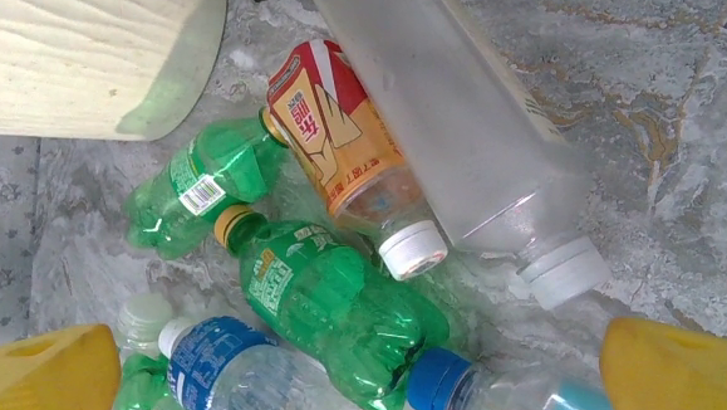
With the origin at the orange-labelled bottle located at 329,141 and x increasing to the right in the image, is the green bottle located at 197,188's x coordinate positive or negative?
negative
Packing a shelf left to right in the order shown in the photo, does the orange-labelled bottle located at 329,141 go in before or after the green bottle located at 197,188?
after
